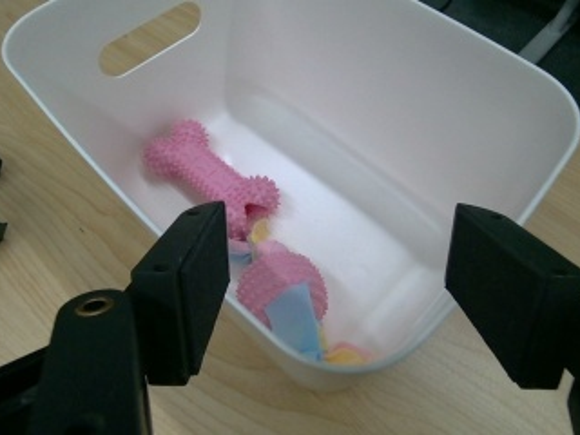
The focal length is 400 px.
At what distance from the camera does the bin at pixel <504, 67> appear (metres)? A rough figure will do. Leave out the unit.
0.20
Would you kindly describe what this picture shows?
A white plastic bin holding a pink spiky bone, a pink studded round piece and some coloured fabric sits on a pale wooden surface, with black gripper jaws in the foreground.
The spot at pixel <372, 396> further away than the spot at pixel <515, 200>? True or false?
True.
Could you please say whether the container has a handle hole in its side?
Yes, it does.
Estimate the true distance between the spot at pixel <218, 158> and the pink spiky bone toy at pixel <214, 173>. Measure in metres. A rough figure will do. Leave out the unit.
0.02
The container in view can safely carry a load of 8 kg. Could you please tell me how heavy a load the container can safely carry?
The container can safely carry a load of 8 kg.
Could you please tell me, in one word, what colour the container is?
White
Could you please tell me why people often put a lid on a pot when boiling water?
A lid keeps heat in, so the water boils sooner.
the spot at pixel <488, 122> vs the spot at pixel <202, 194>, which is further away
spot at pixel <202, 194>
